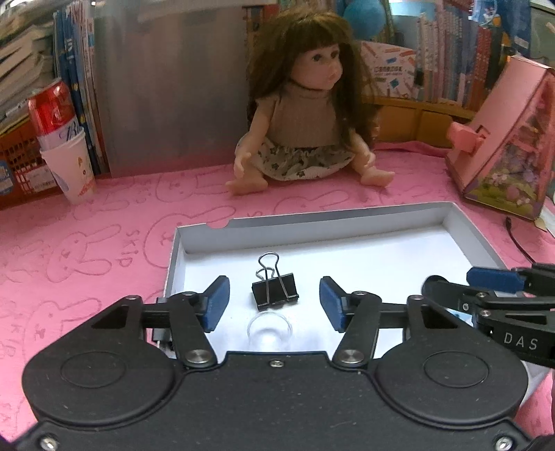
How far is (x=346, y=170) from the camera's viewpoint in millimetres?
356

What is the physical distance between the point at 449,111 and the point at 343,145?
1.009 feet

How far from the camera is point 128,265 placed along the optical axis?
22.4 centimetres

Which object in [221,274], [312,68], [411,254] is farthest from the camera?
[312,68]

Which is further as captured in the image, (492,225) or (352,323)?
(492,225)

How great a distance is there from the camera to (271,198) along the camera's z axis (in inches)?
12.13

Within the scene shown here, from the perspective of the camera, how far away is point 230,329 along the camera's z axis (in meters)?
0.178

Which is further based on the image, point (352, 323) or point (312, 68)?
point (312, 68)

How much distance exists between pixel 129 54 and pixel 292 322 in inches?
15.62

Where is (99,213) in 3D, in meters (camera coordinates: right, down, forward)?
(-0.234, -0.007, 0.283)

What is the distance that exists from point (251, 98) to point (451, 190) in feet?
1.070

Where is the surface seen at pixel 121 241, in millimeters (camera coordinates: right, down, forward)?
(-170, 25, 248)

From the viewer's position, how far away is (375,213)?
0.800 ft

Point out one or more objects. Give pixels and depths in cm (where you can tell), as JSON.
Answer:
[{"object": "paper cup", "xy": [69, 169], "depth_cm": 26.7}, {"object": "black binder clip", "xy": [274, 290], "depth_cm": 19.3}, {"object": "doll", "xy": [298, 115], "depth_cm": 30.8}, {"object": "pink toy house", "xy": [510, 139]}, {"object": "shallow white box", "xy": [461, 229], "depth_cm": 24.0}, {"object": "small clear cup", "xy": [270, 331]}]

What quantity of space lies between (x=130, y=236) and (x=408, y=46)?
540 mm

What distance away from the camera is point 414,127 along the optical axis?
1.378ft

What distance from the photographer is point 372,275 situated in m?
0.219

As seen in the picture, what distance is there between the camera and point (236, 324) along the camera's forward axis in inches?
7.15
